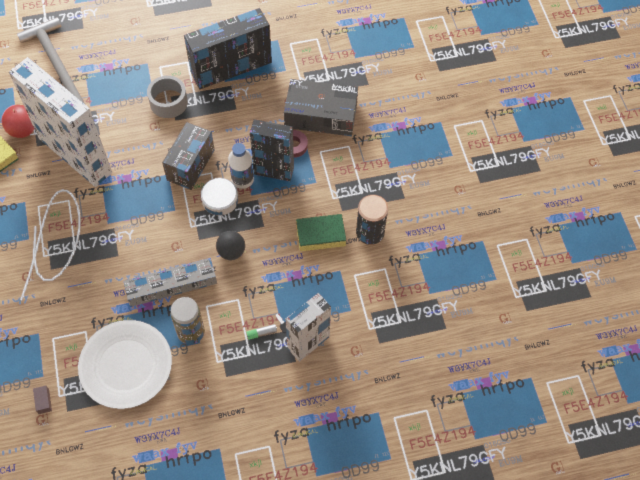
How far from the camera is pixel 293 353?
2.01 m

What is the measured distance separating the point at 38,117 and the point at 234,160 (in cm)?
45.7

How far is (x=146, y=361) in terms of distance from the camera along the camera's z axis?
6.593ft

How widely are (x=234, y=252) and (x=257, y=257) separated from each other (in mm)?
71

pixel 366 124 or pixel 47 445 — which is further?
pixel 366 124

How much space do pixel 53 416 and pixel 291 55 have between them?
1.07 m

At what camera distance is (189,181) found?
217.4 cm

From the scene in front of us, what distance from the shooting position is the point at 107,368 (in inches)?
78.80

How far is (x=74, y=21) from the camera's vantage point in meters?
2.44

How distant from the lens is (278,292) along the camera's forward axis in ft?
6.86

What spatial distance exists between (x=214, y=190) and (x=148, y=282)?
27.1 cm

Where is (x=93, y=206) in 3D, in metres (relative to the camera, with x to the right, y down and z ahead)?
(-0.529, -0.078, 2.188)

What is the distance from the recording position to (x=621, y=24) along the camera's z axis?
2454 mm

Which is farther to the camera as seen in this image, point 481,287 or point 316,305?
point 481,287

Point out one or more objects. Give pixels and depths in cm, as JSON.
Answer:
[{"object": "battery", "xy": [261, 331], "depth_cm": 202.9}, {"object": "can", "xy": [371, 219], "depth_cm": 204.2}]

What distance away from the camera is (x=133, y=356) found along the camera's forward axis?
2014mm

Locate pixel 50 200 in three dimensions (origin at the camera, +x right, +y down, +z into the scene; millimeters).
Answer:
(-630, -92, 2189)
